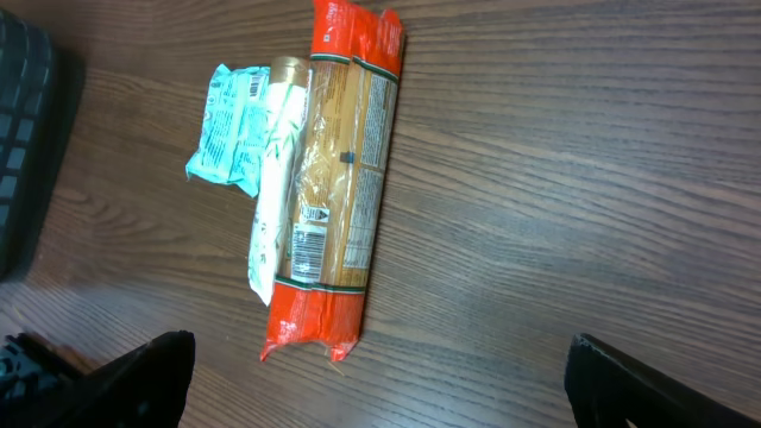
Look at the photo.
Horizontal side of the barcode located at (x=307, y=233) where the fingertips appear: right
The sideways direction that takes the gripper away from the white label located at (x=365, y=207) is right.
